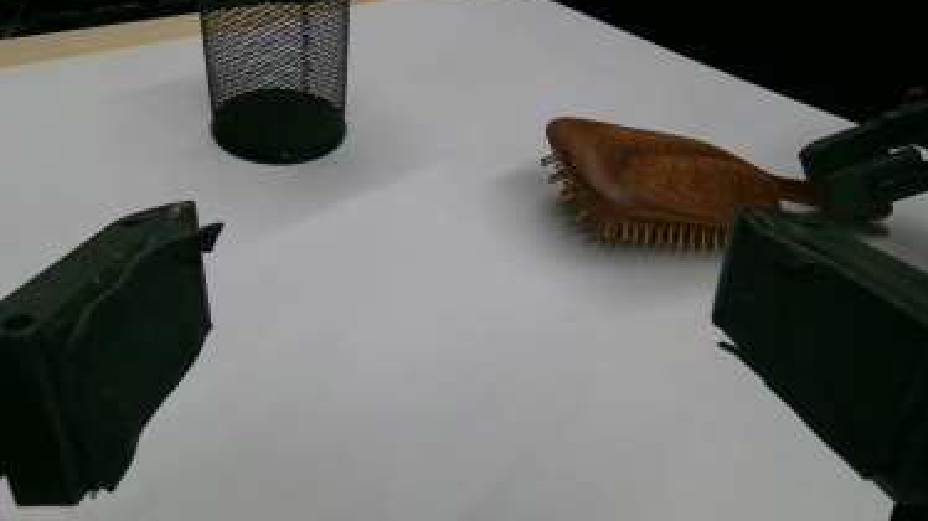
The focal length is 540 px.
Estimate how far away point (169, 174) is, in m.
0.293
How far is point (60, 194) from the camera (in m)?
0.269
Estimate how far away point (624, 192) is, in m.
0.265
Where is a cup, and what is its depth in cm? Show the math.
Pixel: (274, 48)
Opposite edges: (204, 53), (346, 53)
Apparent size = 346 - 204 = 142 px
Real size ~ 7.5 cm
Depth = focal length * real size / apparent size = 540 * 7.5 / 142 = 28.5 cm
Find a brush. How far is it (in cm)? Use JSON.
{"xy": [658, 174], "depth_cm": 27.7}
